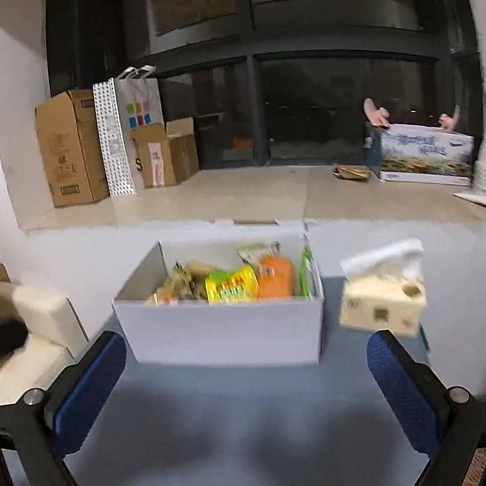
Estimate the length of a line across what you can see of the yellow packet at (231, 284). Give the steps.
Real size: about 7.8 cm
Edges: (206, 289), (256, 281)
Size in the image = sqrt((256 - 206)^2 + (289 - 281)^2) = 51 px
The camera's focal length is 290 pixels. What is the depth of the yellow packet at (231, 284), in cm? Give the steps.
Depth = focal length * real size / size in the image = 290 * 7.8 / 51 = 44.4 cm
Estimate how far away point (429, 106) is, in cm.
80.2
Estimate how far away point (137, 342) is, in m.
0.40
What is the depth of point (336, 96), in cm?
88.4
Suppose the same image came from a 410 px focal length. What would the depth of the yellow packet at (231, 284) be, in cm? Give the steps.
Depth = focal length * real size / size in the image = 410 * 7.8 / 51 = 62.7 cm
